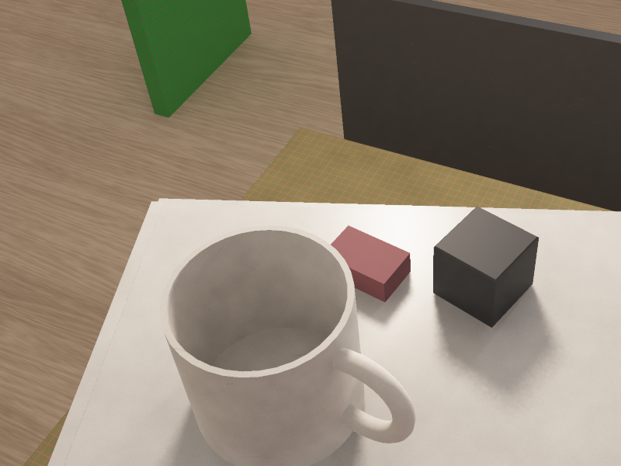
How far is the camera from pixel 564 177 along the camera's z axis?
136.3cm

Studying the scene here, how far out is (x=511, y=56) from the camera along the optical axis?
125.6 cm

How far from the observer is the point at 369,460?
396 mm

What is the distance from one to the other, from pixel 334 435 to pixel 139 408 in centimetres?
10.6

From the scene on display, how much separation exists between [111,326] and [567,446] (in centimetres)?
24.8

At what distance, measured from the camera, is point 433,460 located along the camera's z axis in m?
0.393

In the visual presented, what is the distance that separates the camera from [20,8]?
341.9cm

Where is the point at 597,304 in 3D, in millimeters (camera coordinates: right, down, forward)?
(152, 38, 447)

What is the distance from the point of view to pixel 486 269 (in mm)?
421

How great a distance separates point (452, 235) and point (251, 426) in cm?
14.9

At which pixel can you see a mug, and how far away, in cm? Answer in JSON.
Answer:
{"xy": [268, 325], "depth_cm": 45.0}

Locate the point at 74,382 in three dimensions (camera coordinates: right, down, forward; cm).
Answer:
(-58.5, 37.1, 208.5)

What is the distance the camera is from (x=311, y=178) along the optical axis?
126.7 cm

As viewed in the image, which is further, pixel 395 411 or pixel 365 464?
pixel 365 464

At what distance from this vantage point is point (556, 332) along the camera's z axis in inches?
17.20

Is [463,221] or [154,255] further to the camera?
[154,255]

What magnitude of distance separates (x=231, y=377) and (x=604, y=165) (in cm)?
109.5

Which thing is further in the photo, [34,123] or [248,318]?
[34,123]
